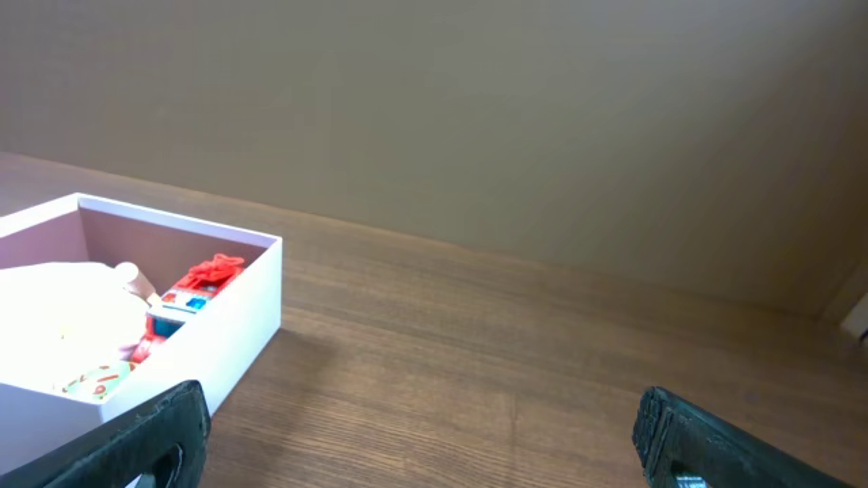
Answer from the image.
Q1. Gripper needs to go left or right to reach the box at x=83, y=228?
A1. Looks like left.

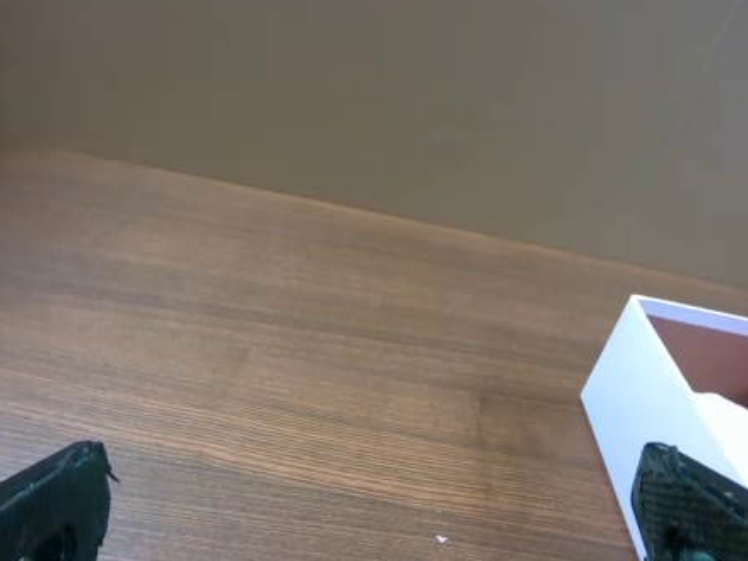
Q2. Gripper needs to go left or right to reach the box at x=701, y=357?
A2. Looks like right.

